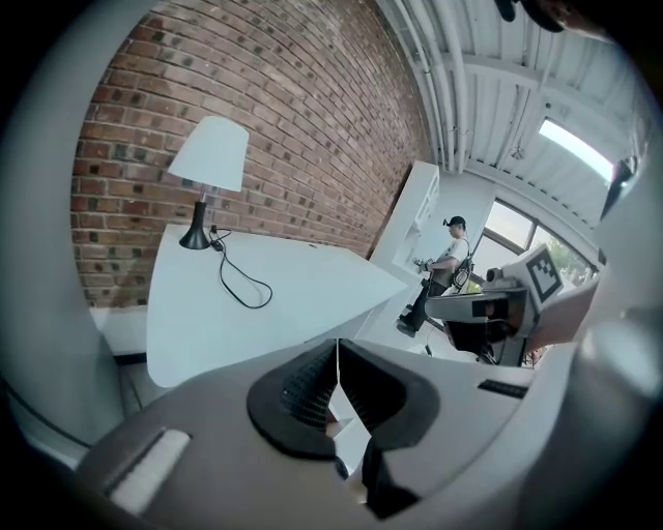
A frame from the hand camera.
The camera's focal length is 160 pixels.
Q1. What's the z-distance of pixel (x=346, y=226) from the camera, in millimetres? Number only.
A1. 1264

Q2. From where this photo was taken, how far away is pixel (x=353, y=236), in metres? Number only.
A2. 1.424

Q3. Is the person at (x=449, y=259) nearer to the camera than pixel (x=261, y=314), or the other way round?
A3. pixel (x=261, y=314)

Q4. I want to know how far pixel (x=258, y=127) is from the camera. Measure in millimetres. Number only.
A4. 485

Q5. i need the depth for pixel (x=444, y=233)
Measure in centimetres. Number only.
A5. 227.9

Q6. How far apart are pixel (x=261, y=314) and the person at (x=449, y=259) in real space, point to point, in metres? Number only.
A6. 1.807

